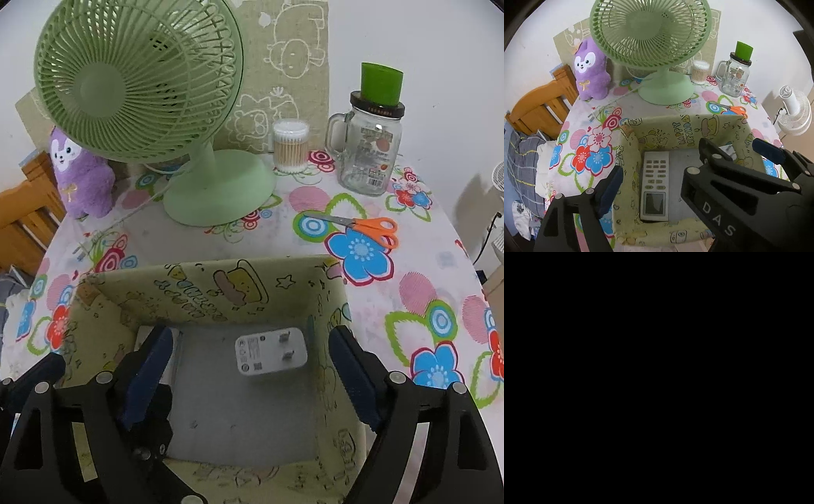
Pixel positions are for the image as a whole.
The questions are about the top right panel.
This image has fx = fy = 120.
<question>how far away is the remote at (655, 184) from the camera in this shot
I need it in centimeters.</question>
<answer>~18.4 centimeters.</answer>
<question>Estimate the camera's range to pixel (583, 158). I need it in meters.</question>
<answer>~0.242 meters.</answer>
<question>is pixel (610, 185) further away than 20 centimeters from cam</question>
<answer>No.</answer>
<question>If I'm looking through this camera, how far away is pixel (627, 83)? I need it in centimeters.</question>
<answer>~39.7 centimeters.</answer>
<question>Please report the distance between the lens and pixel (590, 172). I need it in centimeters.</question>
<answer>~22.4 centimeters.</answer>
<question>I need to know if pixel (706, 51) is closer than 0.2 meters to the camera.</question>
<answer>No.</answer>
